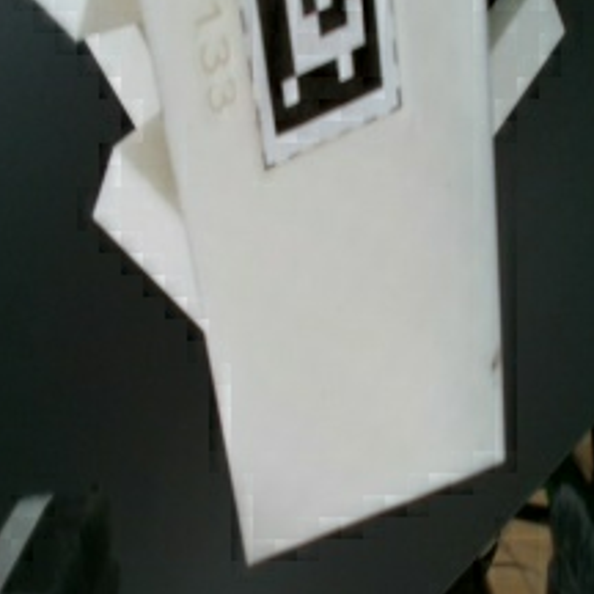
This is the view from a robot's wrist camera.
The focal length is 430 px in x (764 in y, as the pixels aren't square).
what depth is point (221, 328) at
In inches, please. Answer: 3.3
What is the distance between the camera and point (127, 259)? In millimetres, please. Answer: 252
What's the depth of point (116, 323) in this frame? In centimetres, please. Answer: 25.9
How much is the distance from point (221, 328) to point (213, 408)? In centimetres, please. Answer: 19.7
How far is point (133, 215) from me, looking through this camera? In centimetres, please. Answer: 11.2
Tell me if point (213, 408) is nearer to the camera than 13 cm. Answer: no
